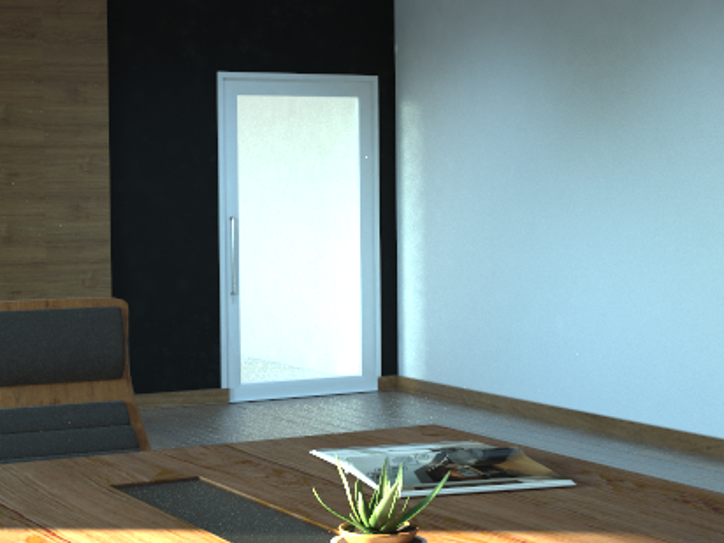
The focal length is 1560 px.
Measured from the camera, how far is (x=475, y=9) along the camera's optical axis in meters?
9.84

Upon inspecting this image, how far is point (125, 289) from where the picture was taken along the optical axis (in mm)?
9808

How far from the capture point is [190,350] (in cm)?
1004

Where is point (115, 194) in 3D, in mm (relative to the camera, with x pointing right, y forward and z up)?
(-1558, 9747, 488)

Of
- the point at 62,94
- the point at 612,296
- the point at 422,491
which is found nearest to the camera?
the point at 422,491

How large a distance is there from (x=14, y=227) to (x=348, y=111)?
250cm

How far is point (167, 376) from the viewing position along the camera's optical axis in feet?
32.7

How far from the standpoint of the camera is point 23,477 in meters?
3.22

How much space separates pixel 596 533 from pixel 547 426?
6495 mm

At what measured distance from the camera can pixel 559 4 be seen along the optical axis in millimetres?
9078

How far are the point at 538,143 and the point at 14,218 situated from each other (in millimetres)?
3180

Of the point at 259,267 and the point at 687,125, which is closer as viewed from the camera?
the point at 687,125

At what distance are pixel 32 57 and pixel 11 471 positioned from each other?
6.43m

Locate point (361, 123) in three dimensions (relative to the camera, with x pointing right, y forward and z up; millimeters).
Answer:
(-9, 10600, 1008)

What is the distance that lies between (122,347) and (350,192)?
6769 millimetres

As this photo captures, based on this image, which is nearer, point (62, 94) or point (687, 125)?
point (687, 125)

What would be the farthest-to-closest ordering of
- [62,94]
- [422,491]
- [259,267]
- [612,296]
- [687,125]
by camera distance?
[259,267], [62,94], [612,296], [687,125], [422,491]

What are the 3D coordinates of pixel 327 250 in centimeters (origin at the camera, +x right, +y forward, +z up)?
(-23, 1054, 14)

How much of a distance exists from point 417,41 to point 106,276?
265 centimetres

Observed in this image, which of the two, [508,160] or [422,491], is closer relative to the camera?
[422,491]

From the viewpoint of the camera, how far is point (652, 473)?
7.60 m

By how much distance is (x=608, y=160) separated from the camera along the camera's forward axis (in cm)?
874

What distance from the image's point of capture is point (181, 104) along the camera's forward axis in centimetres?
995
